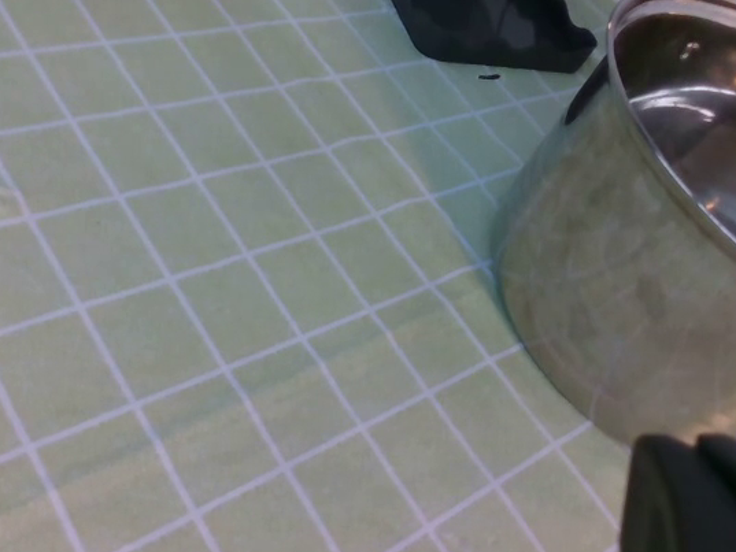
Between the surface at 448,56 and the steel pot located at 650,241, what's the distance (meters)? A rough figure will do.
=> They're about 0.26 m apart.
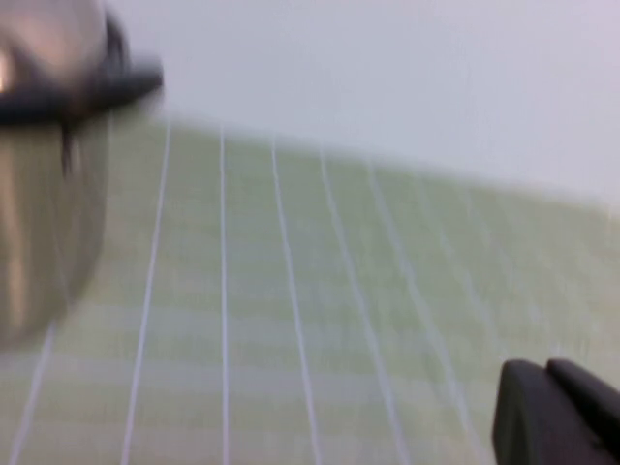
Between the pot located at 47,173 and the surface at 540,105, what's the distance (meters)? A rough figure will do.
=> They're about 0.48 m apart.
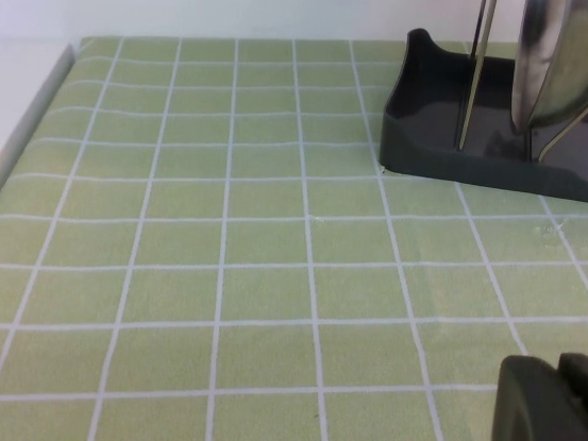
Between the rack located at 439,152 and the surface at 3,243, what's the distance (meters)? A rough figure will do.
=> They're about 0.26 m apart.
